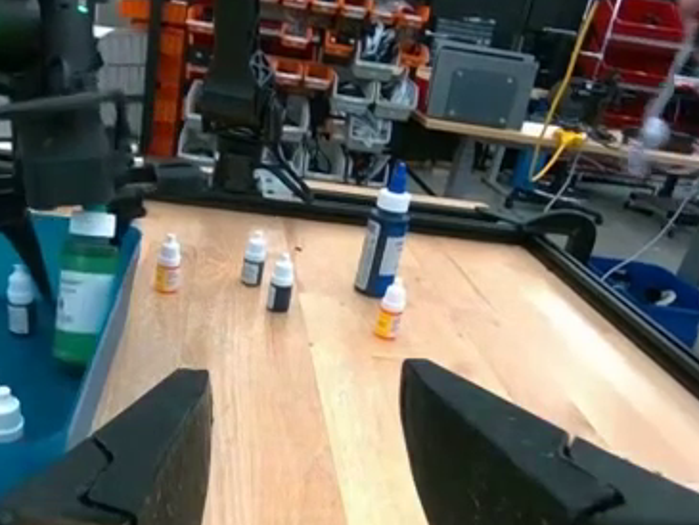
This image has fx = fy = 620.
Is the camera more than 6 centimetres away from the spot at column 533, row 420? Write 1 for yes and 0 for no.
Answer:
1
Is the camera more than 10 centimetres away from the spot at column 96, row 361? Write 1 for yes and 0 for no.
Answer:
1
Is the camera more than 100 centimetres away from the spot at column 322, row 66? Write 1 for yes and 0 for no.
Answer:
1
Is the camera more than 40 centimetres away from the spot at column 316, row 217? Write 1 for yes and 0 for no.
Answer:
1
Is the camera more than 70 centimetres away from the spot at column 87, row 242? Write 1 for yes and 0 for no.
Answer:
0
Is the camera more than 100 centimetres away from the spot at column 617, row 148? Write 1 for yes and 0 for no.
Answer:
1
